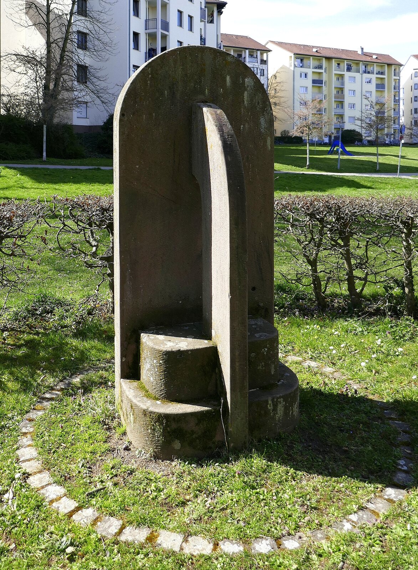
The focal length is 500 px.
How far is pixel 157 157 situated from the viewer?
3805mm

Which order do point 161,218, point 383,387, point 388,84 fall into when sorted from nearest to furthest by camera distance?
point 161,218 < point 383,387 < point 388,84

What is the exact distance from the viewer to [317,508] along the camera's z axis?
2.98m

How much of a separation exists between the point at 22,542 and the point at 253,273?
2.49 m

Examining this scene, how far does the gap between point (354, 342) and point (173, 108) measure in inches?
133

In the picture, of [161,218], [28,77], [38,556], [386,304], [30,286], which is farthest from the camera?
[28,77]

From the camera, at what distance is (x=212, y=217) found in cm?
358

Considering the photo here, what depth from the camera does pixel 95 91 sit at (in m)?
31.8

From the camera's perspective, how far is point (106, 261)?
21.4ft

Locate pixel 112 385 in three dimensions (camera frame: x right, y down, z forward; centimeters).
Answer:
(-90, 94, 471)

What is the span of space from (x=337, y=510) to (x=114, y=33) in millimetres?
38600

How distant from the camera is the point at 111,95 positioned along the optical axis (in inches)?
1414

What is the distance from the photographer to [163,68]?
3707 mm

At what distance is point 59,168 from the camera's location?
21.0m

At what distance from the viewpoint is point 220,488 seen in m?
3.13

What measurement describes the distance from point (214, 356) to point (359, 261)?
12.3 ft

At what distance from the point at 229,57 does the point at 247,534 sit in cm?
335

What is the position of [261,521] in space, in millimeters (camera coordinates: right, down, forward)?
(301, 1347, 2859)

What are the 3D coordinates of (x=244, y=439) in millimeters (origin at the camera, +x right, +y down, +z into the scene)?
(243, 1071, 3479)

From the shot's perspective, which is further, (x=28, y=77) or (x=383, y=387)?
(x=28, y=77)

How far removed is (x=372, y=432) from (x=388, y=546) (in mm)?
1210

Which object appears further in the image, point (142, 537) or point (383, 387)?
point (383, 387)

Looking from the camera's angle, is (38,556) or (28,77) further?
(28,77)
